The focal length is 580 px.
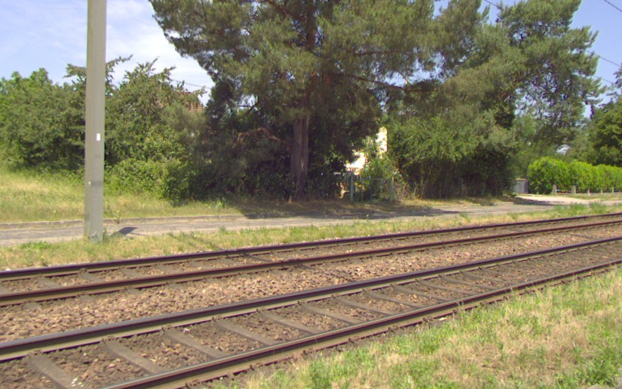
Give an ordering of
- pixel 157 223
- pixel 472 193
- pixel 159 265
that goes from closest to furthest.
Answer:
pixel 159 265 → pixel 157 223 → pixel 472 193

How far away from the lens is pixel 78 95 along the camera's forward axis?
111 ft

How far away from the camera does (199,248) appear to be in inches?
472

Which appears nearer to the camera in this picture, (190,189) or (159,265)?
(159,265)

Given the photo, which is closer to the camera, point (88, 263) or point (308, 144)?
point (88, 263)

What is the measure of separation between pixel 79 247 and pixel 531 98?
3086 centimetres

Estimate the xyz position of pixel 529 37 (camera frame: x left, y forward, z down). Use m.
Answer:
(-12.88, 35.94, -9.02)

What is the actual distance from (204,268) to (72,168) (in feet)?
100

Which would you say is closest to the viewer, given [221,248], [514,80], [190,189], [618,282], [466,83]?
[618,282]

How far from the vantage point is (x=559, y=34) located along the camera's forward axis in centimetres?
3771

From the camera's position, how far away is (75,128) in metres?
32.3

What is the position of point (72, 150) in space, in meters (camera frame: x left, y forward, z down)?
(15.49, 36.15, -2.77)

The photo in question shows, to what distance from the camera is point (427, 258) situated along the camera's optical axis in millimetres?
12101

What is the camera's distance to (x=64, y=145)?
3799 centimetres

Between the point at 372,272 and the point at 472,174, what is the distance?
3158 cm

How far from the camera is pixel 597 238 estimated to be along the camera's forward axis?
17.8 meters

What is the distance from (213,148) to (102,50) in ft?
42.5

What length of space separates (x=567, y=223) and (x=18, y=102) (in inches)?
1506

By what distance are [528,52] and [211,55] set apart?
2285cm

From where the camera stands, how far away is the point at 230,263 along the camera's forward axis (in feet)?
35.9

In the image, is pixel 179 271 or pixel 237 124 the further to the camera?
pixel 237 124

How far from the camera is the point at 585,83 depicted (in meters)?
35.6

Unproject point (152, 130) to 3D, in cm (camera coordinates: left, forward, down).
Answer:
(932, 3325, -359)
